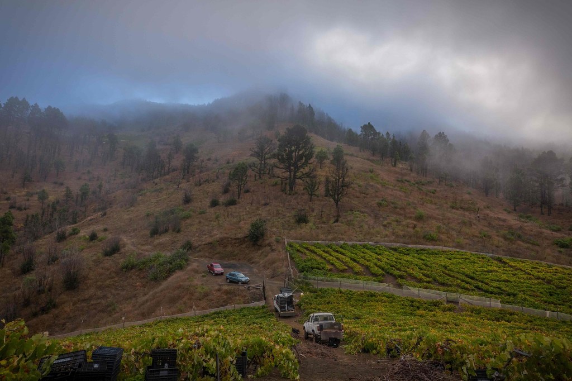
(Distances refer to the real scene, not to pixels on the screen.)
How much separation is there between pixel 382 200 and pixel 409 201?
5673 mm

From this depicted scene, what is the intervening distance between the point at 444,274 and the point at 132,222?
49408mm

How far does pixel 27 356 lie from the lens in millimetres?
4457

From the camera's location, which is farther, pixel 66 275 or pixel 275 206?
pixel 275 206

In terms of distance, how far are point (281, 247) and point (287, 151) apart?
2567 centimetres

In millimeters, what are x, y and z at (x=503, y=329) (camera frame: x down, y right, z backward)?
(7125, 11094, -15695)

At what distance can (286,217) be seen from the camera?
4841 cm

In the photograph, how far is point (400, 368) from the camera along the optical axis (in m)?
8.75

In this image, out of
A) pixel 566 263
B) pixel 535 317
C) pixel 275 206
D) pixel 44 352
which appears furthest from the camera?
pixel 275 206

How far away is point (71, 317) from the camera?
96.2 feet

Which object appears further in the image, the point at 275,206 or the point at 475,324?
the point at 275,206

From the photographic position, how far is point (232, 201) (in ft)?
177

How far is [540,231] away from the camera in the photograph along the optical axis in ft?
171

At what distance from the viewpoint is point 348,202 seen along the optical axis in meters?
54.9

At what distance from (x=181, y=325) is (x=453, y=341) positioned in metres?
15.4

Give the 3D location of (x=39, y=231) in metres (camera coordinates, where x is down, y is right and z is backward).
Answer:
(7.30, -43.73, -54.56)

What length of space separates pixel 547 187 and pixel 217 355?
98.4m

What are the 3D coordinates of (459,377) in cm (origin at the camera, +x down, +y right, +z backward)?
(512, 474, -838)

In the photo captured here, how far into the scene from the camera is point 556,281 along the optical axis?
29500 millimetres

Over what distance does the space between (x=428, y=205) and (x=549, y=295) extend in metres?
34.9

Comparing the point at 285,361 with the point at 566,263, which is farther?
the point at 566,263

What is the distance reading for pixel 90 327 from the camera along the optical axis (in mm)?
27047

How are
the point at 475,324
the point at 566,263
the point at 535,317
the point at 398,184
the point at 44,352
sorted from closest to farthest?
the point at 44,352 < the point at 475,324 < the point at 535,317 < the point at 566,263 < the point at 398,184
